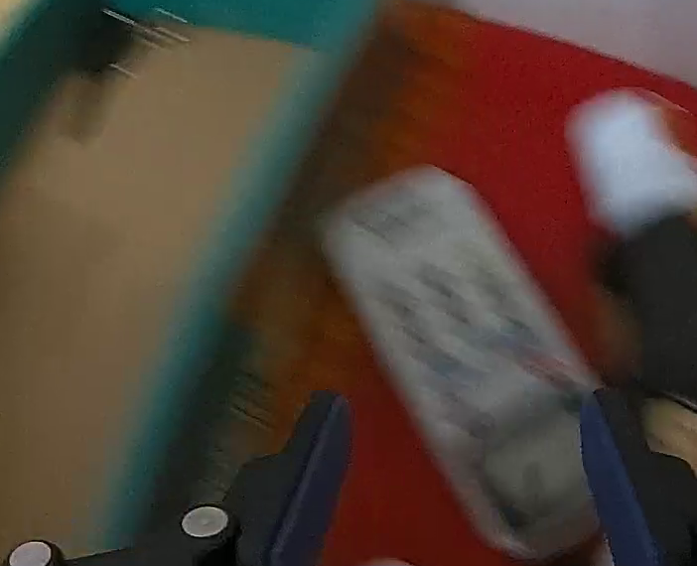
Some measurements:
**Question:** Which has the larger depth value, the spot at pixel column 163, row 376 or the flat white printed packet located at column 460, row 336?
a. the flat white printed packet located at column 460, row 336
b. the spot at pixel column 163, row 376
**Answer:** a

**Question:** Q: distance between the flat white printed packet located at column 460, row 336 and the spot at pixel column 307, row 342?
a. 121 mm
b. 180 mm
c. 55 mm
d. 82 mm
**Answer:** c

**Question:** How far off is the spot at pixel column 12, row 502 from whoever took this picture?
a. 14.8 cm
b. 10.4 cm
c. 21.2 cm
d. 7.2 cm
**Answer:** c

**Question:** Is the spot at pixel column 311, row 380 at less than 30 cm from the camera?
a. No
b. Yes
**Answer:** b

